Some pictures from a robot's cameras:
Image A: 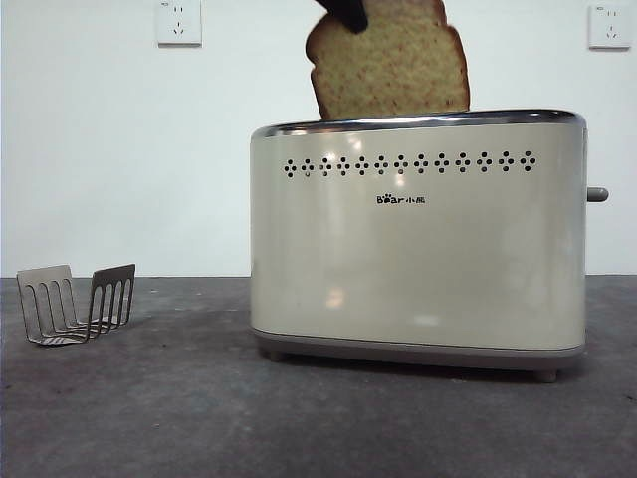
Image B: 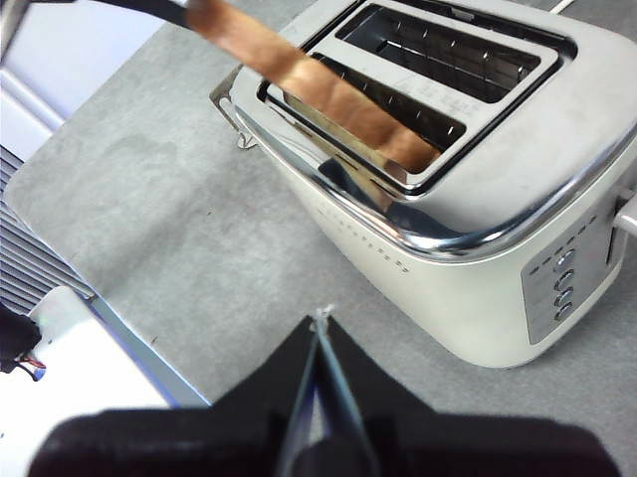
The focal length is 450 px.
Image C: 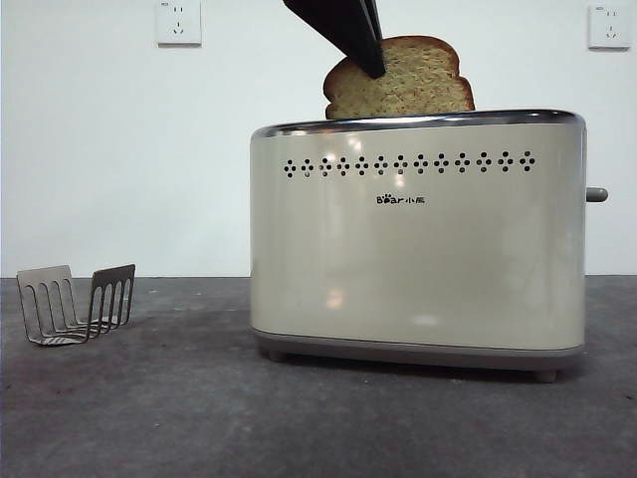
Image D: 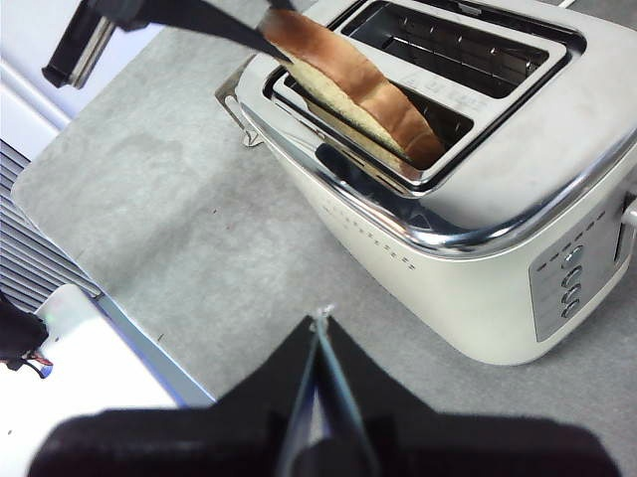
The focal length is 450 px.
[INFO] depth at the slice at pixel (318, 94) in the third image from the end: 8.4 inches
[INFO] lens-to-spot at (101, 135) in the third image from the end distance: 29.7 inches
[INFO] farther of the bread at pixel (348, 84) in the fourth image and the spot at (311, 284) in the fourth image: the spot at (311, 284) in the fourth image
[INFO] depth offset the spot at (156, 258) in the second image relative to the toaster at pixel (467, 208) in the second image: 13.4 inches
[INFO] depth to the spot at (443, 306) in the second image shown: 9.6 inches
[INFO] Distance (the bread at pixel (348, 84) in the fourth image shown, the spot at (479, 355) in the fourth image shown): 8.0 inches
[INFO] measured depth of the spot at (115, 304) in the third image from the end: 20.6 inches
